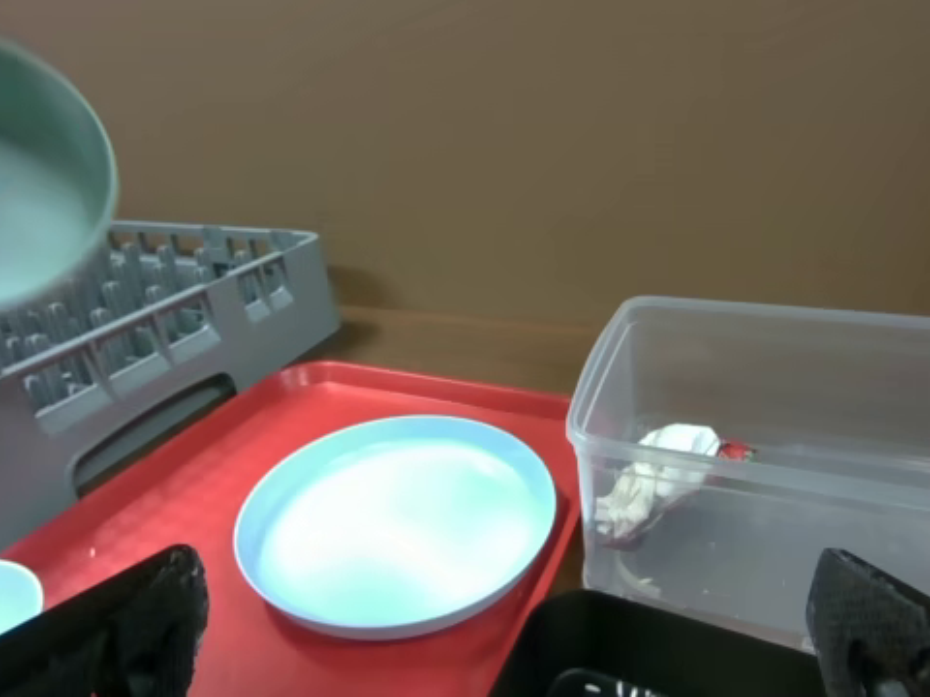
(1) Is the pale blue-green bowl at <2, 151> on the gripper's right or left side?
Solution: left
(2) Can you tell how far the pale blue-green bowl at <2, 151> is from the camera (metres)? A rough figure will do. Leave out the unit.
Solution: 0.31
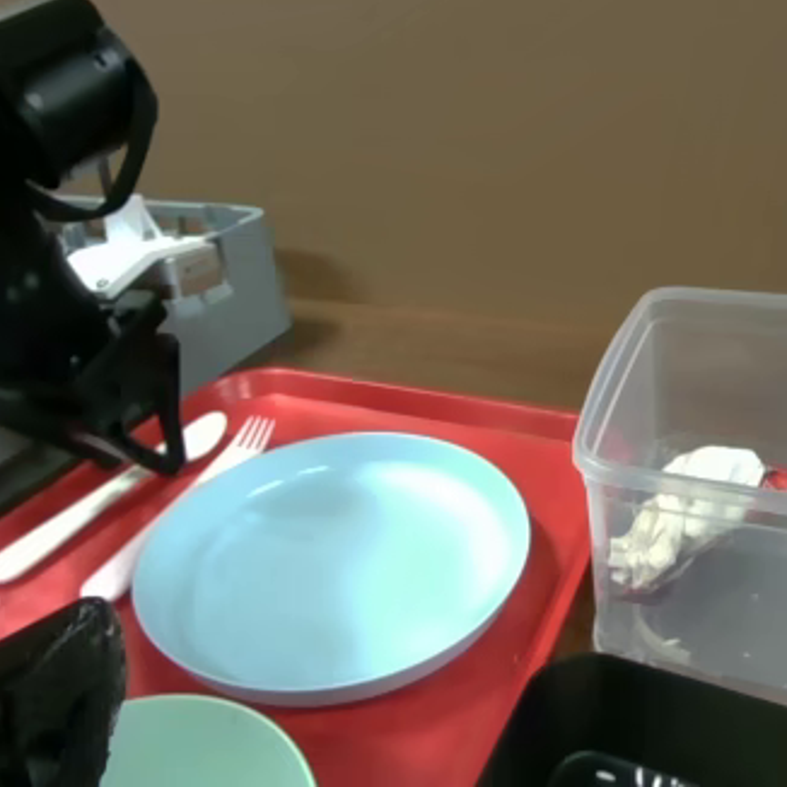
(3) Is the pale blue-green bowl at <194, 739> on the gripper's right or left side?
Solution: left
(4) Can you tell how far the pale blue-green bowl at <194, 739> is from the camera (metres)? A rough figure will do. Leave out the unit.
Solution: 0.26
